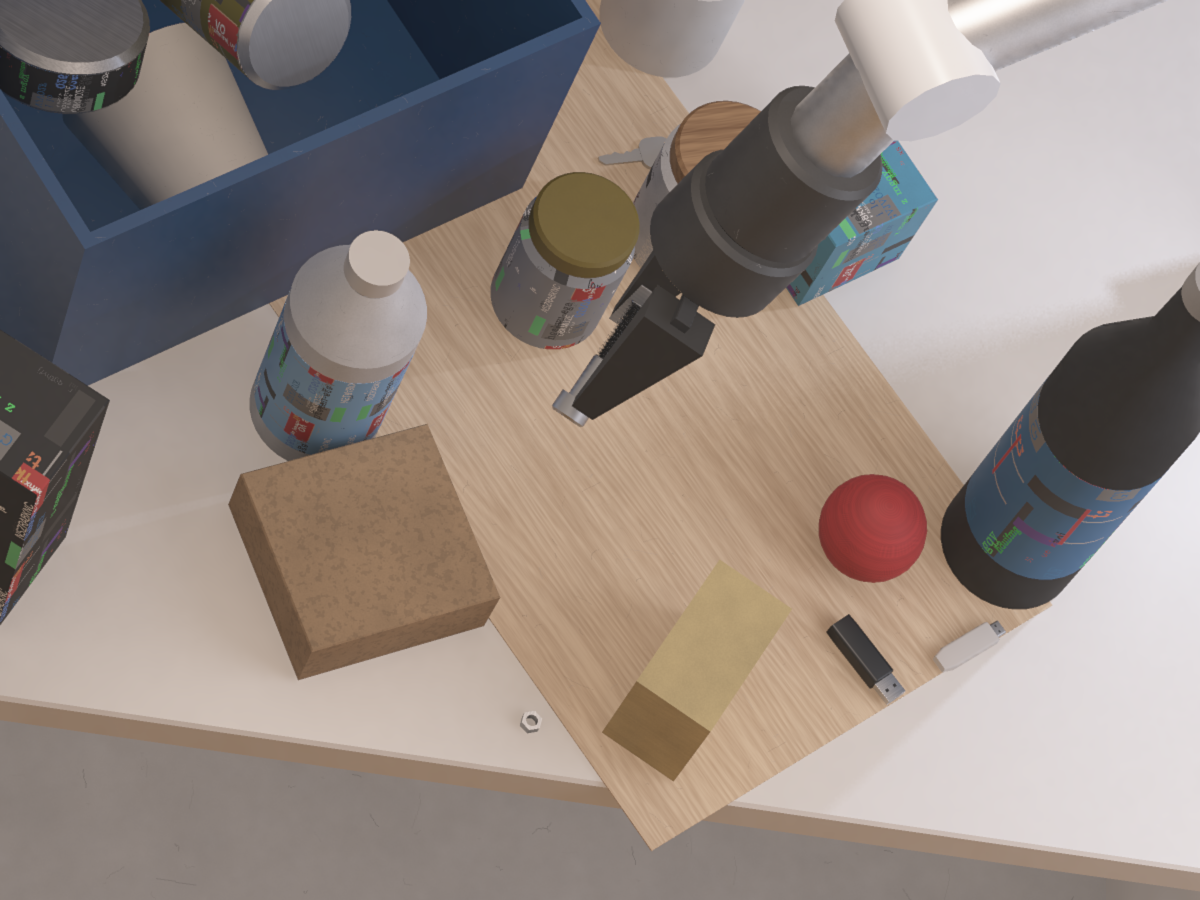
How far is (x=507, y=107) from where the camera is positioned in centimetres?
202.8

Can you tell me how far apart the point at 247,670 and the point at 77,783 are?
2.081 feet

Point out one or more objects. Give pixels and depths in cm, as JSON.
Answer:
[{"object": "bottle", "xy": [339, 348], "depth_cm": 193.8}, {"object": "ball", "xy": [872, 528], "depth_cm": 204.9}]

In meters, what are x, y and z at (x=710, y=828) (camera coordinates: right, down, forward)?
(0.075, 0.256, 2.689)

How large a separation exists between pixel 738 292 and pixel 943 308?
1.225 ft

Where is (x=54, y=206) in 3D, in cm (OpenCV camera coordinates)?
(-25.8, -11.5, 188.1)

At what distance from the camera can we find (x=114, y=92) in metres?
1.974

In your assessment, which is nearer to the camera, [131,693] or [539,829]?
[131,693]

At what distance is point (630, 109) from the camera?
86.11 inches

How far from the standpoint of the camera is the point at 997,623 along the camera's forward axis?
209.9 cm

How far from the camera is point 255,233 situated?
6.494ft

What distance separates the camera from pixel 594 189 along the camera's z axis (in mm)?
2046

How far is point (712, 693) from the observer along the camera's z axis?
1967mm

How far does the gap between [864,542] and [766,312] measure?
0.543ft

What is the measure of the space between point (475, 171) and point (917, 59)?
1.376ft

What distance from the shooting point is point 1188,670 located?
212.3cm

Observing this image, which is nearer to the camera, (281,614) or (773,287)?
(773,287)

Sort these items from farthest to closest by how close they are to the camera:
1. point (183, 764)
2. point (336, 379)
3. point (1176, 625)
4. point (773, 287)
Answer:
point (183, 764), point (1176, 625), point (336, 379), point (773, 287)
